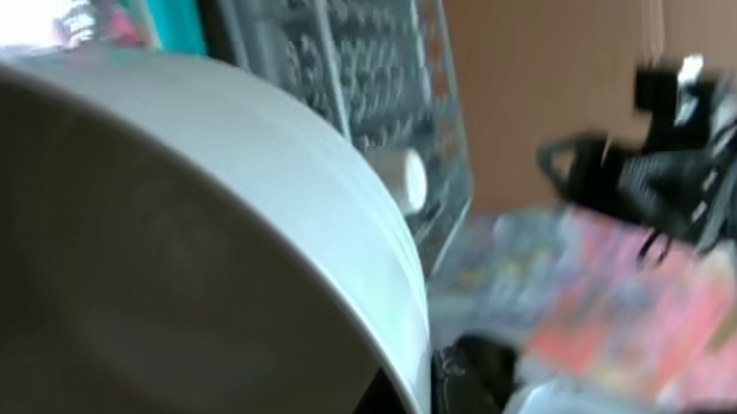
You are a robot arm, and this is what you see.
Between pixel (x=693, y=385) and pixel (x=4, y=181), how far is it? Measure in m. 1.292 m
depth of pixel (x=693, y=385) relative to pixel (x=4, y=181), how much more
Measure in m. 0.963 m
Quick one: how much further out is pixel (x=624, y=319) than pixel (x=287, y=87)? Measure in m. 0.685 m
How far back from the lens is pixel (x=681, y=140)? Measure in m. 0.358 m
Checking: how far is pixel (x=589, y=150) from my camera right now? Measure in m. 0.396 m
Does pixel (x=566, y=143) lie beyond 0.2 m of the camera? Return a boolean. true
Between pixel (x=287, y=87) and pixel (x=589, y=150), how far is it? Measure in m. 0.234 m
